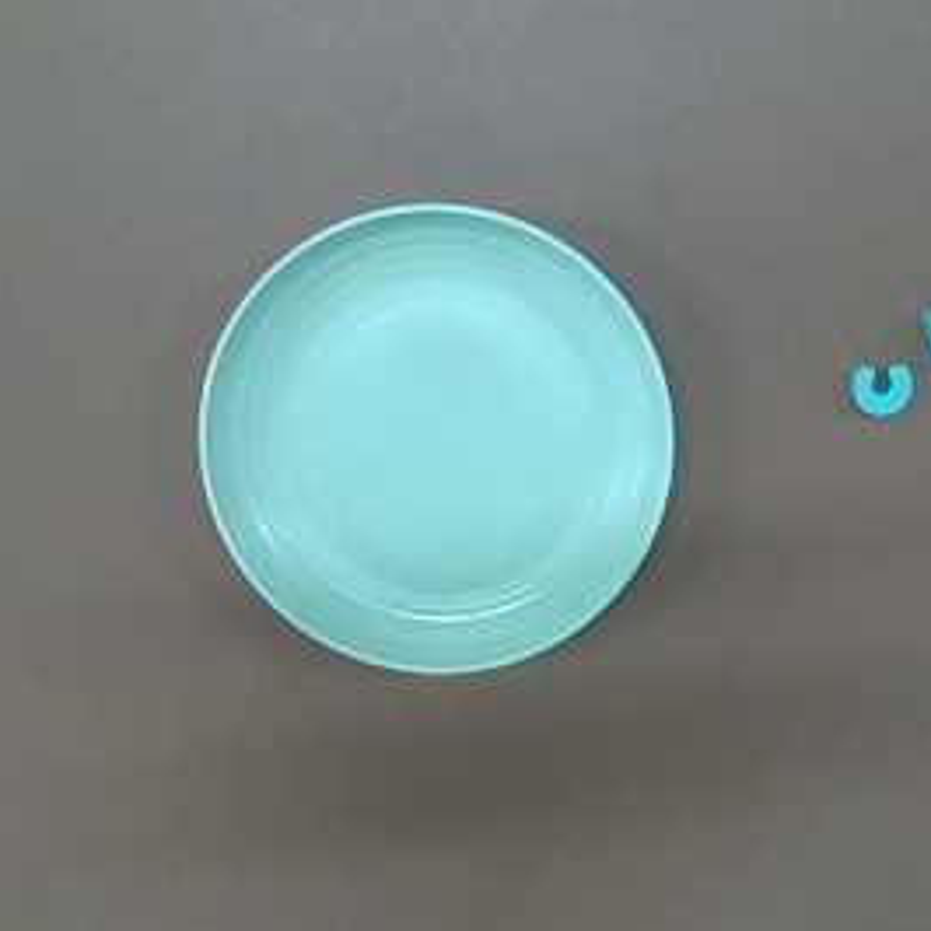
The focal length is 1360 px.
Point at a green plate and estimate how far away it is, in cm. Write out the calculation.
Pixel: (439, 425)
Edges: (201, 439), (673, 439)
Apparent size = 673 − 201 = 472 px
True size ≈ 19.7 cm
Distance from the camera = focal length × true size / apparent size = 1360 × 19.7 / 472 = 56.8 cm
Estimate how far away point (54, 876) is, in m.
0.640
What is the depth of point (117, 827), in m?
0.633
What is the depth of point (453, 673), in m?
0.606
